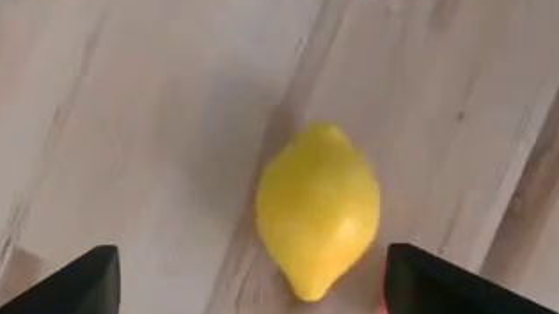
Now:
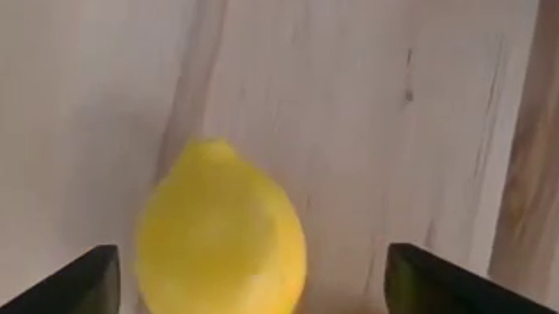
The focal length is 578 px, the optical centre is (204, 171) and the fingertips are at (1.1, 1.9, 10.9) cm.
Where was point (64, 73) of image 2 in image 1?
[205, 42]
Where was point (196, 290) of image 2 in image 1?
[296, 225]
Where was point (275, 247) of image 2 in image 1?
[357, 210]
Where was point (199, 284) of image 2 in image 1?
[300, 222]
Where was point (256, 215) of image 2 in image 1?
[350, 184]
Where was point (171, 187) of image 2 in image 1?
[294, 151]
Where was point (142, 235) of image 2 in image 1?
[266, 179]
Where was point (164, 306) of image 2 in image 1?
[270, 232]
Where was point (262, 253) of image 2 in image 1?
[347, 212]
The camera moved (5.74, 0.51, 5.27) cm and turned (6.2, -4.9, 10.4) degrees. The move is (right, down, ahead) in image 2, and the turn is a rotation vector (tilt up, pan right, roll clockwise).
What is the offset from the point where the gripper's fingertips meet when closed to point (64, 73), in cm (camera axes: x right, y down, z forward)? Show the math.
Same point in image 1: (205, 42)
Lens distortion: small
With the camera's turn undone = (205, 42) rotated by (-6.2, 4.9, -10.4) degrees = (236, 103)
Shift in x = 236 - 64 = 172 px
Pixels from centre = 236 - 204 = 32 px
Depth = (focal length * move right - pixels from centre * move ahead) / shift = (578 * 5.74 - 32 * 5.27) / 172 = (3317.72 - 168.64) / 172 = 3149.08 / 172 = 18.3 cm
Right of the camera = (x - centre x) * depth / focal length = (64 - 204) * 18.3 / 578 = -4.4 cm
Down from the camera = (y - centre y) * depth / focal length = (73 - 171) * 18.3 / 578 = -3.1 cm
From the fingertips = (right, down, depth) - fingertips = (-4.4, -3.1, 18.3) - (1.1, 1.9, 10.9) = (-5.5, -5.0, 7.4) cm
Would the fingertips close on that exact spot? no
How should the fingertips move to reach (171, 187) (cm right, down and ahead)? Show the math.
Same point in image 1: (294, 151)
Lens distortion: small
With the camera's turn undone = (294, 151) rotated by (-6.2, 4.9, -10.4) degrees = (346, 193)
Shift in x = 346 - 171 = 175 px
Pixels from centre = 346 - 204 = 142 px
Depth = (focal length * move right - pixels from centre * move ahead) / shift = (578 * 5.74 - 142 * 5.27) / 175 = (3317.72 - 748.34) / 175 = 2569.38 / 175 = 14.7 cm
Right of the camera = (x - centre x) * depth / focal length = (171 - 204) * 14.7 / 578 = -0.8 cm
Down from the camera = (y - centre y) * depth / focal length = (187 - 171) * 14.7 / 578 = 0.4 cm
From the fingertips = (right, down, depth) - fingertips = (-0.8, 0.4, 14.7) - (1.1, 1.9, 10.9) = (-1.9, -1.5, 3.8) cm
Would the fingertips close on that exact spot? no
